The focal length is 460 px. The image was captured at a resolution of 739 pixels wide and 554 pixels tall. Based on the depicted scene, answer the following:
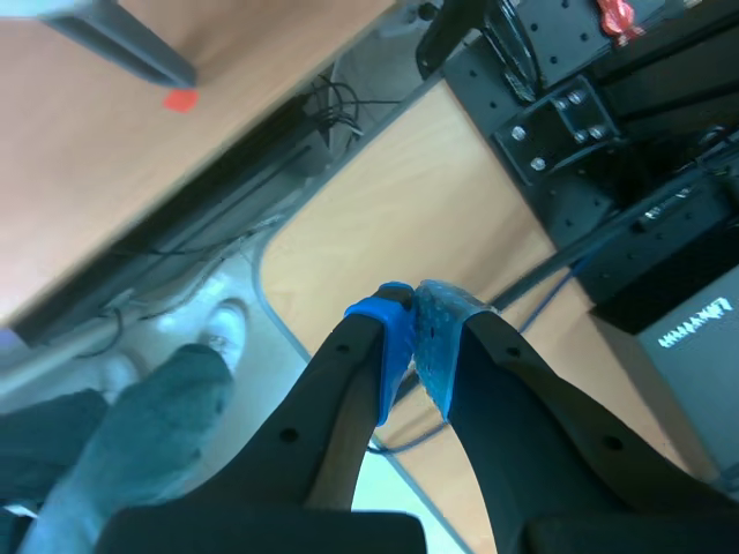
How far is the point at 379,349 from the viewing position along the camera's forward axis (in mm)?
103

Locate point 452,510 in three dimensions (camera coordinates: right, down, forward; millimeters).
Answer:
(78, 222, 448)

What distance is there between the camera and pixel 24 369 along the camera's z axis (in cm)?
74.1

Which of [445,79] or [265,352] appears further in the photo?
[265,352]

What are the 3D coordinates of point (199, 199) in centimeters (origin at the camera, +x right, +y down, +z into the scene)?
(-21.1, -10.6, 54.8)

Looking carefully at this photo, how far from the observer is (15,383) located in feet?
2.361

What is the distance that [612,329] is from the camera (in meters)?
0.386

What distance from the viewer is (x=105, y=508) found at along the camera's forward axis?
2.603 feet

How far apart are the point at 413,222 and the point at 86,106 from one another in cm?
29.8

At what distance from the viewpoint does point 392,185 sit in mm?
391

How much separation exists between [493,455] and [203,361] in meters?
1.093

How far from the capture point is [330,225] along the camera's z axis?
0.395 metres

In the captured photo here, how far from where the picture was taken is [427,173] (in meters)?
0.391

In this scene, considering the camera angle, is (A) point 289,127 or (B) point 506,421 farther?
(A) point 289,127

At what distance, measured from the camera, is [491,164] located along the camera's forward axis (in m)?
0.392

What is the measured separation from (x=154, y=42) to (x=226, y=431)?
1.128m

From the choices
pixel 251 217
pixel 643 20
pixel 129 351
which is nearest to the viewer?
pixel 643 20

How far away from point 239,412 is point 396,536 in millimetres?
1279

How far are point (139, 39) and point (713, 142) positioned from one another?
0.401 m

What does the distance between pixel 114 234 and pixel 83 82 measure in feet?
0.426

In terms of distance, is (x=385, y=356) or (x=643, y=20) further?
(x=643, y=20)

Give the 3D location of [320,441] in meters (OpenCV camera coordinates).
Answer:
(-0.008, 0.023, 0.068)

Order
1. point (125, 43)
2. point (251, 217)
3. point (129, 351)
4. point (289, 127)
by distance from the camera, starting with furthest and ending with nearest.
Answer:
point (129, 351) → point (251, 217) → point (289, 127) → point (125, 43)
